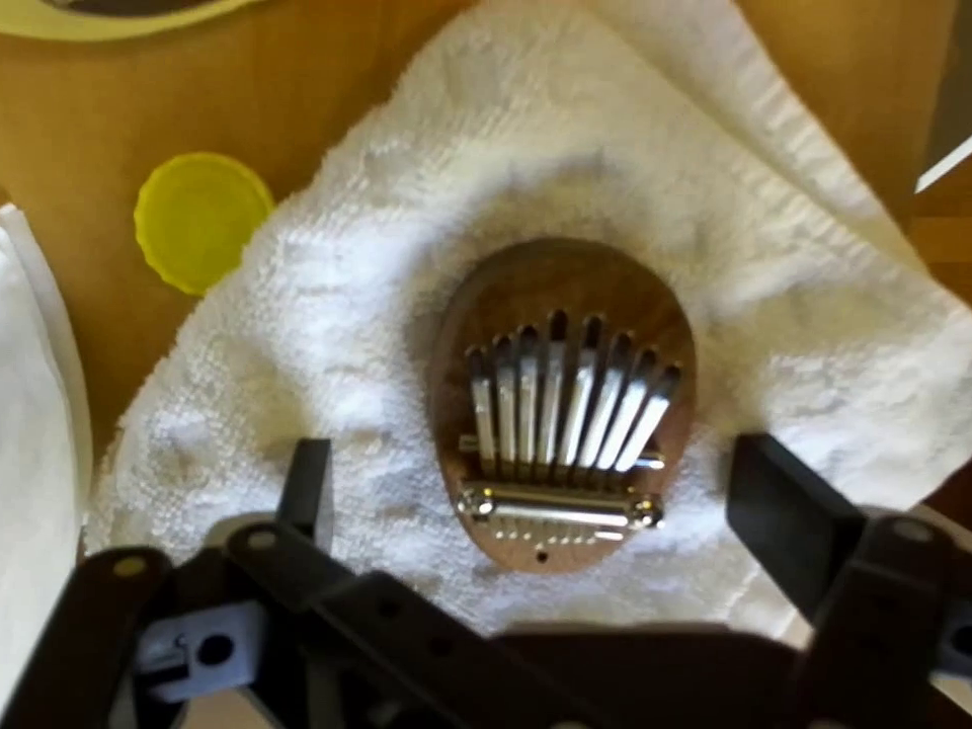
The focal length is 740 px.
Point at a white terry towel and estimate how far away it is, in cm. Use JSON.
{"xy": [596, 119], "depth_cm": 13.6}
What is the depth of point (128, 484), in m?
0.165
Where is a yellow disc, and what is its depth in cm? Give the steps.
Location: (205, 206)
Opposite edges: (160, 275), (230, 159)
Size in the image = sqrt((230 - 160)**2 + (275 - 159)**2) = 135 px
True size ~ 3.1 cm
Depth = focal length * true size / size in the image = 740 * 3.1 / 135 = 17.0 cm
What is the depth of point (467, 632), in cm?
8.8
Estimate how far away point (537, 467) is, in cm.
14.7
